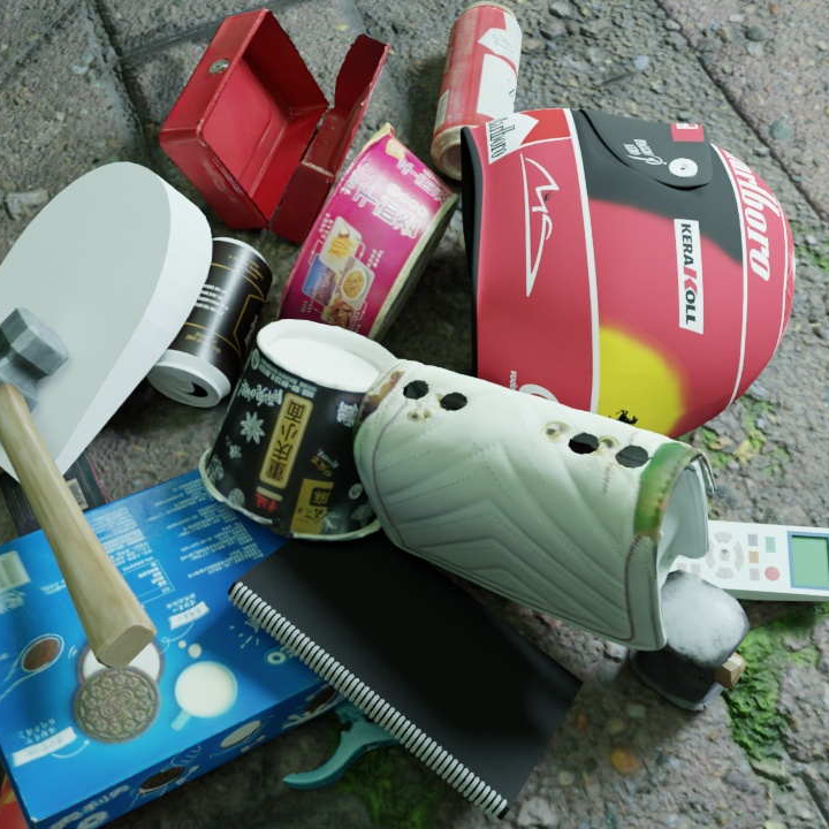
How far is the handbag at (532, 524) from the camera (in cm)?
63.9
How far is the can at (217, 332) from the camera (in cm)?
86.2
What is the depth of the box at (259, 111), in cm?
91.5
